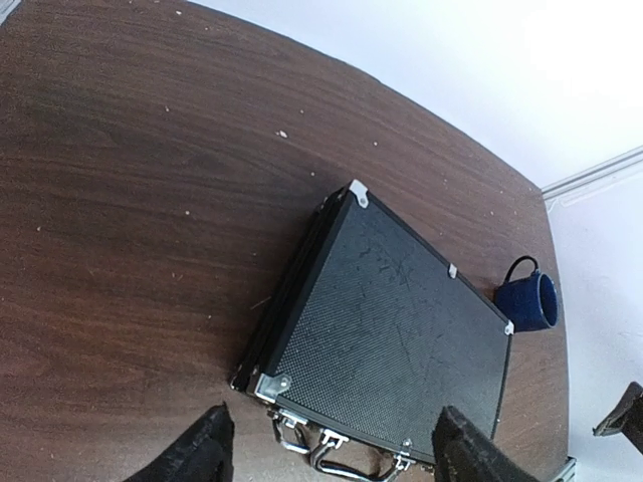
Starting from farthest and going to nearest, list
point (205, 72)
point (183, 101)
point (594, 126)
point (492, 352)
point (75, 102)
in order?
1. point (594, 126)
2. point (492, 352)
3. point (205, 72)
4. point (183, 101)
5. point (75, 102)

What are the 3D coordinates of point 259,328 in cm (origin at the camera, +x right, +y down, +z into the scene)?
(-5.9, 6.5, 27.5)

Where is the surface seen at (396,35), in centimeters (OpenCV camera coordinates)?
(9.4, -30.6, 40.8)

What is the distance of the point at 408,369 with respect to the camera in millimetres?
281

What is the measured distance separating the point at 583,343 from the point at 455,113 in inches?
24.47

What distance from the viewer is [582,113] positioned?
0.512 meters

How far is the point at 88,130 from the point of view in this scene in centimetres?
23.6

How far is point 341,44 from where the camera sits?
42.5 cm

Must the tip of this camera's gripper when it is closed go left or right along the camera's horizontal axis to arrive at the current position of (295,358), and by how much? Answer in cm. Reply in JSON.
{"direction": "left", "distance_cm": 2.5}

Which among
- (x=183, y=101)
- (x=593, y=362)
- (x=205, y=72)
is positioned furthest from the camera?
(x=593, y=362)

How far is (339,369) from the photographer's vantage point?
0.800 feet

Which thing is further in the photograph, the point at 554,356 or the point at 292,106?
the point at 554,356

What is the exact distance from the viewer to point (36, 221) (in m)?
0.197

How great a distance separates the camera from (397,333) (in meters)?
0.284

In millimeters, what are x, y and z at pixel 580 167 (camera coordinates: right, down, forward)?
(642, -215, 688)

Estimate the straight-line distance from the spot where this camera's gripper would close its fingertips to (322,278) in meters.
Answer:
0.167

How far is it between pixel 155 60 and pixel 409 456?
46.2cm

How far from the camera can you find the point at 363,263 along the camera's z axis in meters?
0.284

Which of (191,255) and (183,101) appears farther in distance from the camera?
(183,101)

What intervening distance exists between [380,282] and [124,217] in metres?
0.224

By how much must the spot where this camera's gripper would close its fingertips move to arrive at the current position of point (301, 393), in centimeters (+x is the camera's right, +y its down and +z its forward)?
(-2.1, 4.6, 12.9)

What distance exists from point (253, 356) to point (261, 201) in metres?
0.148

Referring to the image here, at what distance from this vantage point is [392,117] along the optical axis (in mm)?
474

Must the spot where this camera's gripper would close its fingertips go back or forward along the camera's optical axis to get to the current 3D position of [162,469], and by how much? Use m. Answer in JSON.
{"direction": "back", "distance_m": 0.036}

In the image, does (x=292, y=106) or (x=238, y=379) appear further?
(x=292, y=106)

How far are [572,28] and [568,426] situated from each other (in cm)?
81.7

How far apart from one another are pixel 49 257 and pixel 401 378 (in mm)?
306
